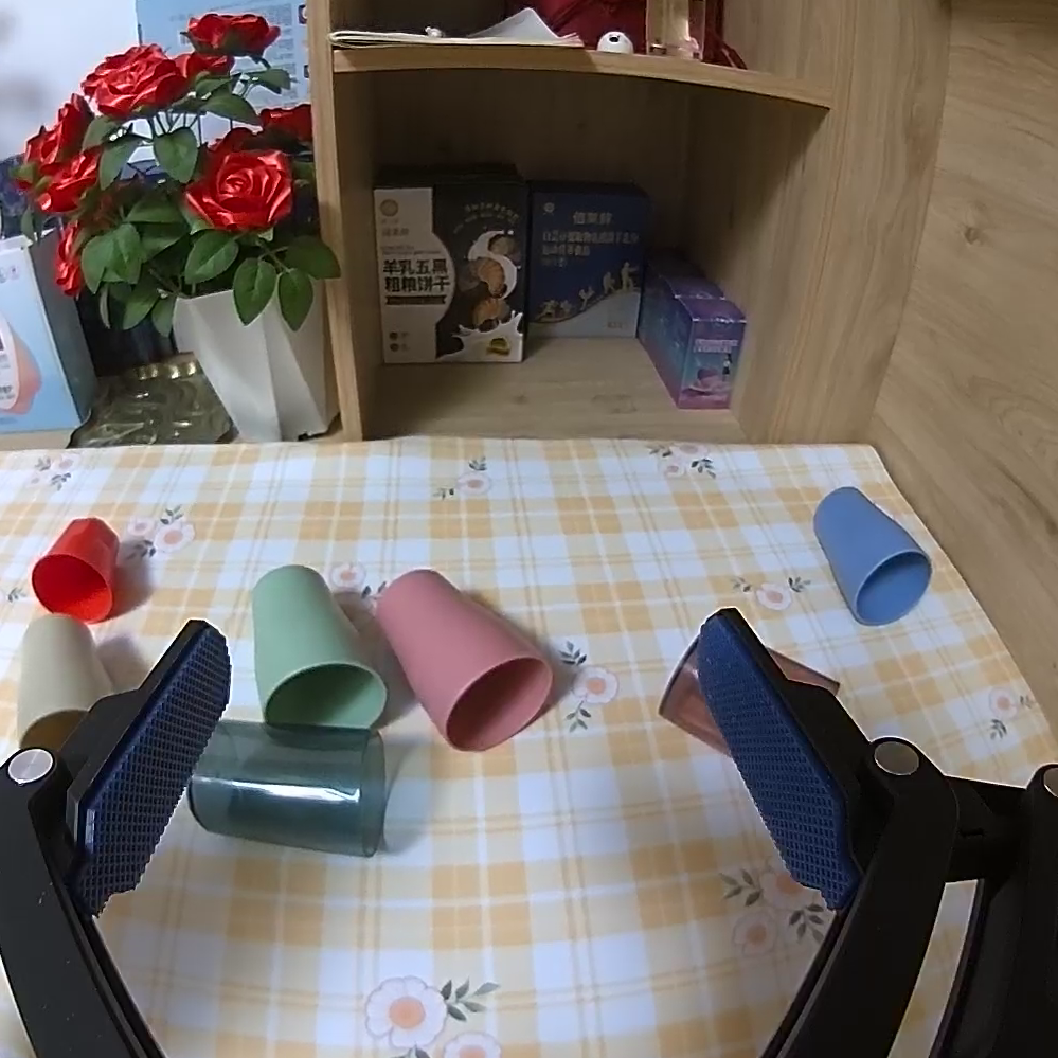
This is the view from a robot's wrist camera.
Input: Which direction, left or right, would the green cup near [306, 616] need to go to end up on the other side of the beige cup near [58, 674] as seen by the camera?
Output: Left.
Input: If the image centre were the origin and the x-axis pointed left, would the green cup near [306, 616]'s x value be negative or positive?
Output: Positive.
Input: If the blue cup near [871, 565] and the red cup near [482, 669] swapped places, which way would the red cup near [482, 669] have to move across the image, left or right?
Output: Right.
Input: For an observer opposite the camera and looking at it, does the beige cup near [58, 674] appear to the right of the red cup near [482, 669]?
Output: Yes.
